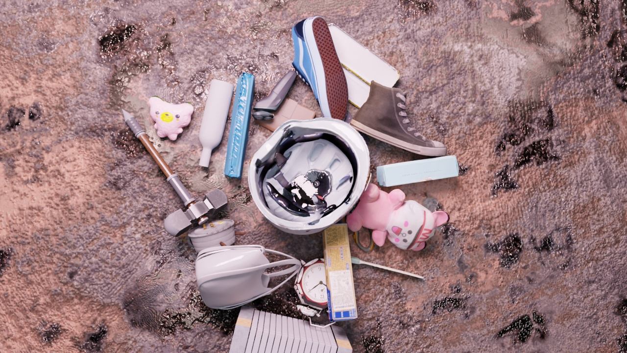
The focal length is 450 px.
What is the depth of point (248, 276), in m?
0.940
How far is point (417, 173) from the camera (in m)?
1.018
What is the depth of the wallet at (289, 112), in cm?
105.6
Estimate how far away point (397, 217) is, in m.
0.983
